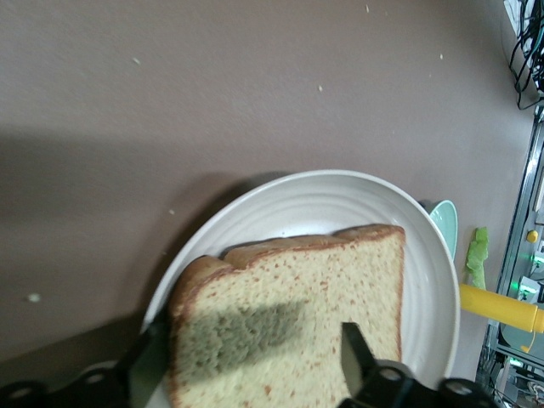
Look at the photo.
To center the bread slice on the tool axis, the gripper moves 3mm to the right and 10mm up.
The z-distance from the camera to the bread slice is 162mm.
